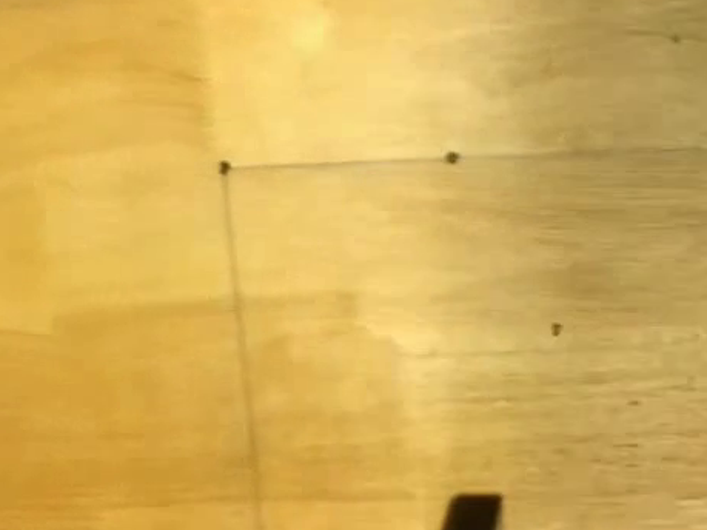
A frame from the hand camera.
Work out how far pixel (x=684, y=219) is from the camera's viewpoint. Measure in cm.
47.8 centimeters or so.
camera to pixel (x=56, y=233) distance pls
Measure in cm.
Depth: 56.4 centimeters.
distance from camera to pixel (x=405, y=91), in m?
Approximately 0.514 meters.
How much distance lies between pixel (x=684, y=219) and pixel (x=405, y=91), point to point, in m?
About 0.135 meters apart.
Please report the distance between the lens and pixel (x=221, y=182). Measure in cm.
54.0 centimeters, roughly.
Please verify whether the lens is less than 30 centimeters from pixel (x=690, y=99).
No
